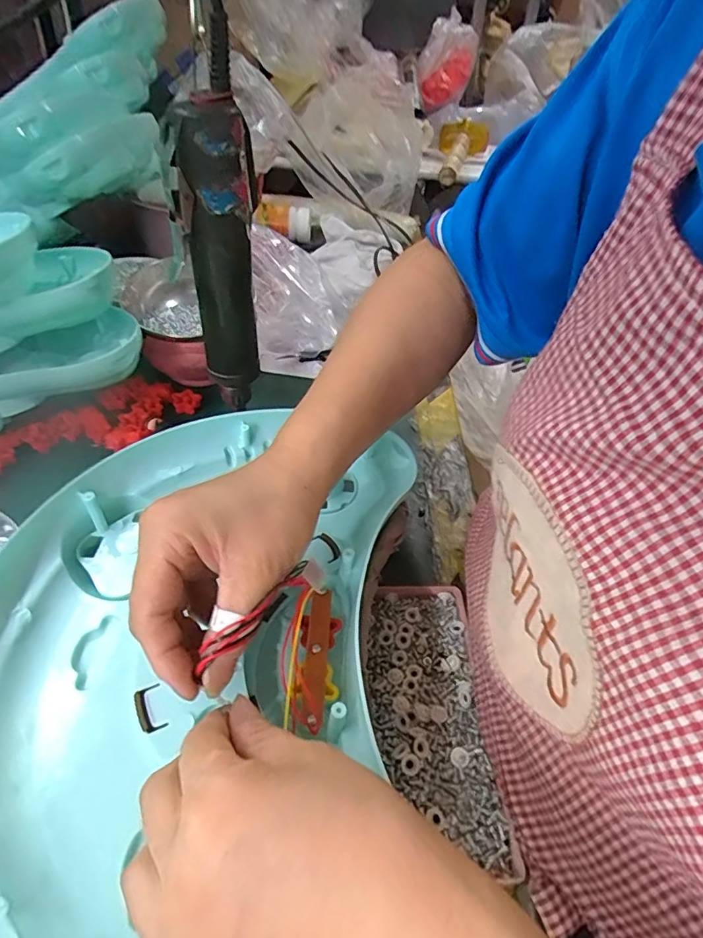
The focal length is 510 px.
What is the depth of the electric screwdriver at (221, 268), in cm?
35.4
